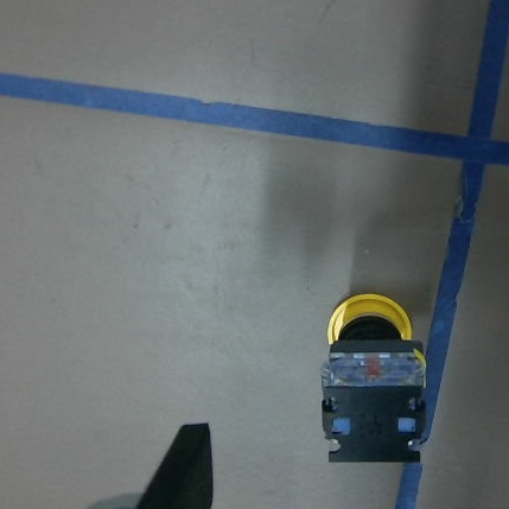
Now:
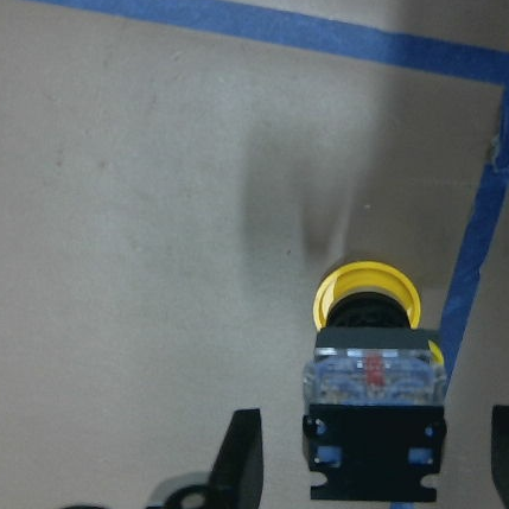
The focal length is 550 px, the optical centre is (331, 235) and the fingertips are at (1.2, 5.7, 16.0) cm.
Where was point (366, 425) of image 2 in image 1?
[365, 400]
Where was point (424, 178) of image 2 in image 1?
[408, 229]
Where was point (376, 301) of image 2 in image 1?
[376, 322]
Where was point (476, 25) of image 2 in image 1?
[438, 118]
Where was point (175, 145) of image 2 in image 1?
[222, 210]
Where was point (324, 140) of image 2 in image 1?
[333, 203]
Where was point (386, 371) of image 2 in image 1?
[381, 366]
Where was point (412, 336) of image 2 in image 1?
[401, 344]
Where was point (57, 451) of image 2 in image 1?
[120, 459]
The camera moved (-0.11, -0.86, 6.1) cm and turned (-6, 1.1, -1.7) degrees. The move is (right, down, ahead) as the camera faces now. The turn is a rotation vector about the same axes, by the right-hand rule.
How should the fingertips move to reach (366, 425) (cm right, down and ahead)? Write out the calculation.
Same point in image 1: (365, 400)
Lens distortion: small
With the camera's turn undone = (365, 400) rotated by (6, -1.1, 1.7) degrees = (350, 340)
Disparity in y = 340 - 425 = -85 px
Pixels from centre = 340 - 235 = 105 px
Depth = (focal length * move down - pixels from centre * move ahead) / disparity = (550 * (-0.86) - 105 * 6.1) / (-85) = (-473 - 640.5) / (-85) = -1113.5 / (-85) = 13.1 cm
Right of the camera = (x - centre x) * depth / focal length = (366 - 331) * 13.1 / 550 = 0.8 cm
Down from the camera = (y - centre y) * depth / focal length = (425 - 235) * 13.1 / 550 = 4.5 cm
From the fingertips = (right, down, depth) - fingertips = (0.8, 4.5, 13.1) - (1.2, 5.7, 16.0) = (-0.4, -1.2, -2.9) cm
If I closed now, would that point be between the fingertips? maybe
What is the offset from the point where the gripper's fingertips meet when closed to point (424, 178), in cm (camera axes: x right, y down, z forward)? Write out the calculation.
Same point in image 1: (408, 229)
Lens distortion: small
With the camera's turn undone = (408, 229) rotated by (6, -1.1, 1.7) degrees = (399, 173)
Disparity in x = 399 - 424 = -25 px
Pixels from centre = 399 - 331 = 68 px
Depth = (focal length * move right - pixels from centre * move ahead) / disparity = (550 * (-0.11) - 68 * 6.1) / (-25) = (-60.5 - 414.8) / (-25) = -475.3 / (-25) = 19.0 cm
Right of the camera = (x - centre x) * depth / focal length = (424 - 331) * 19.0 / 550 = 3.2 cm
Down from the camera = (y - centre y) * depth / focal length = (178 - 235) * 19.0 / 550 = -2.0 cm
From the fingertips = (right, down, depth) - fingertips = (3.2, -2.0, 19.0) - (1.2, 5.7, 16.0) = (2.0, -7.7, 3.0) cm
If I closed now, would that point be between the fingertips? no
